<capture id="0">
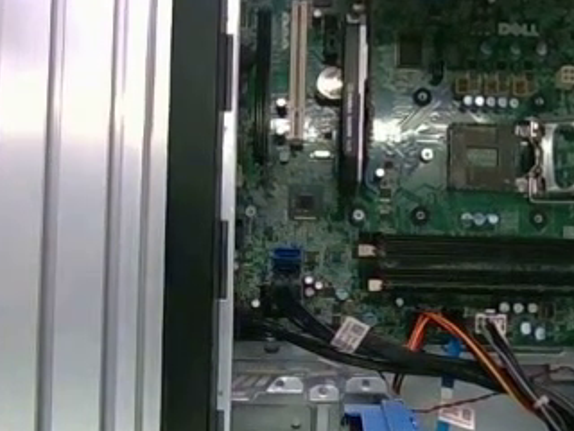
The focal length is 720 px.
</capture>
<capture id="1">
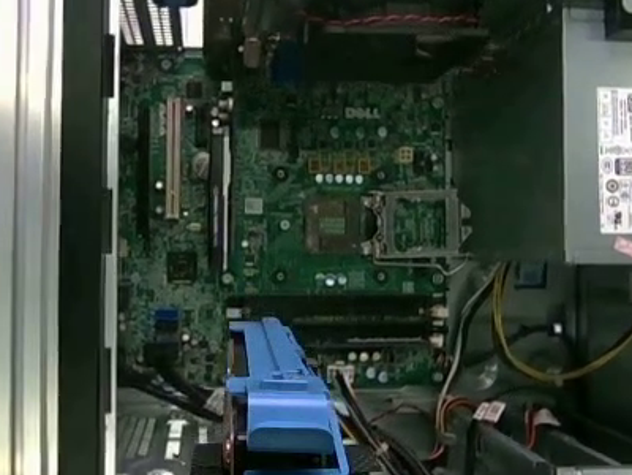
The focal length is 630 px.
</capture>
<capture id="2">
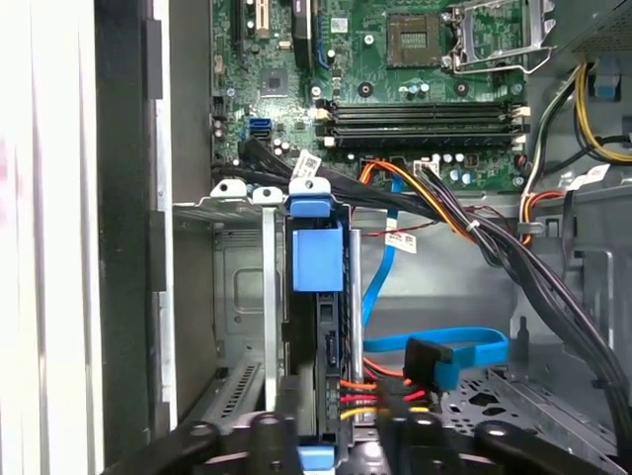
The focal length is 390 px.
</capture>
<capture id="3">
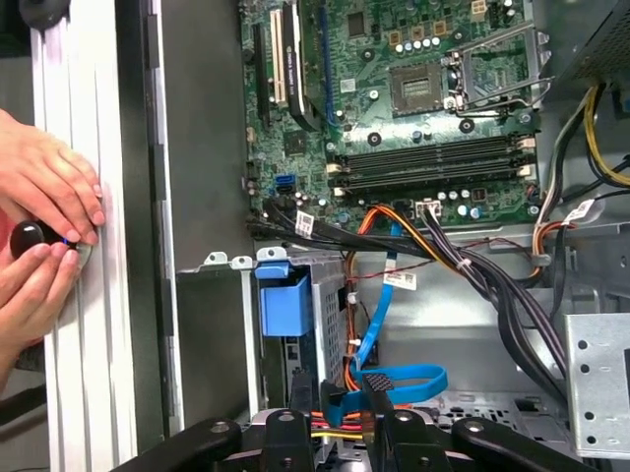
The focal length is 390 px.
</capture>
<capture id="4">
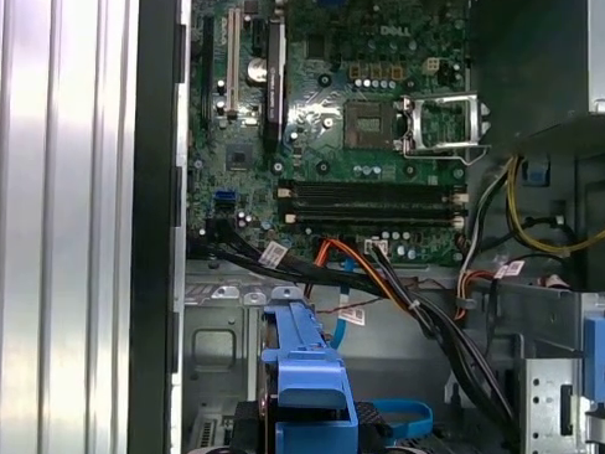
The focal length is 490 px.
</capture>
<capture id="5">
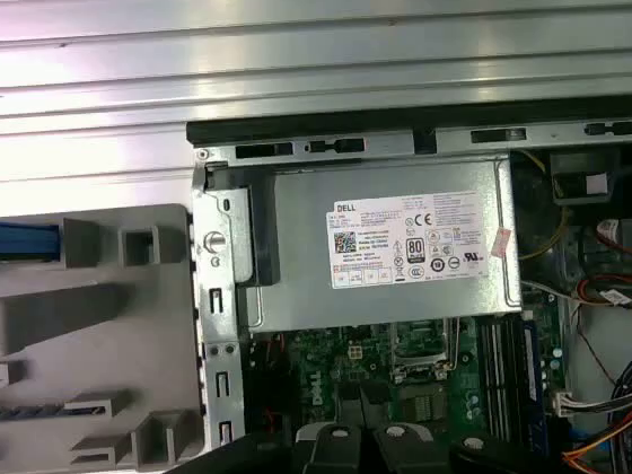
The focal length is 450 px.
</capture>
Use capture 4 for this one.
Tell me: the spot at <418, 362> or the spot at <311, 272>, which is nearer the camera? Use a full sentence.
Out of the spot at <418, 362> and the spot at <311, 272>, closest to the camera is the spot at <311, 272>.

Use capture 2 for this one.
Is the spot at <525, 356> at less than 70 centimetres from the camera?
Yes

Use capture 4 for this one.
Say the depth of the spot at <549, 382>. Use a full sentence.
The distance between the camera and the spot at <549, 382> comes out to 28.3 centimetres.

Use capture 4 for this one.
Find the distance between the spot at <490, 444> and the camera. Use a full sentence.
Relative to the camera, the spot at <490, 444> sits at a depth of 38.8 centimetres.

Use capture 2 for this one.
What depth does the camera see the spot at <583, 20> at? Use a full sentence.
The distance between the camera and the spot at <583, 20> comes out to 24.8 centimetres.

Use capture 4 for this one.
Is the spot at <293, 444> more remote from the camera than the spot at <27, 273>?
No

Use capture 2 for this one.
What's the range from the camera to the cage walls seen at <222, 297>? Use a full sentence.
The z-distance from the camera to the cage walls seen at <222, 297> is 31.8 centimetres.

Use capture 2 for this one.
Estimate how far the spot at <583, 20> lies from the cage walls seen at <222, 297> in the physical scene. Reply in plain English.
Straight-line distance, the cage walls seen at <222, 297> to the spot at <583, 20>: 31.7 centimetres.

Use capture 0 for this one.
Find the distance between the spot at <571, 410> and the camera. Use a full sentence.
The spot at <571, 410> appears at a camera distance of 36.7 centimetres.

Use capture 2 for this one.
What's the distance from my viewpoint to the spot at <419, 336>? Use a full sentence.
The spot at <419, 336> lies at roughly 21.0 centimetres from the camera.

